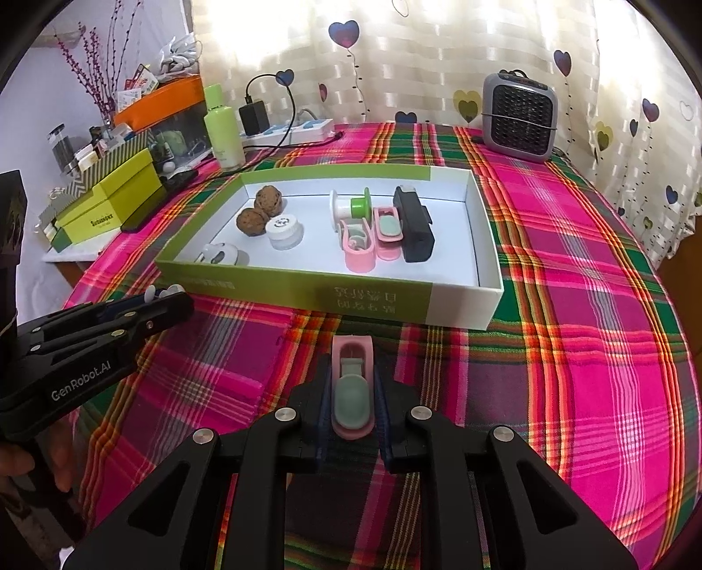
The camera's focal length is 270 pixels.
The z-distance from the camera to the black block at 415,229 is 17 cm.
The distance separating pixel 393,456 and the black block at 415,229 is roughly 14 cm.
Along the camera's viewing axis, pixel 288,194 is 27 cm out.
The distance from the camera to pixel 312,234 is 22 cm.
Between pixel 393,456 and pixel 498,106, the more distant from the lens is pixel 498,106.
Between pixel 506,90 and pixel 180,126, the nearer to the camera turns out to be pixel 506,90.
The distance from the camera to pixel 127,301 comes out to 13 cm.
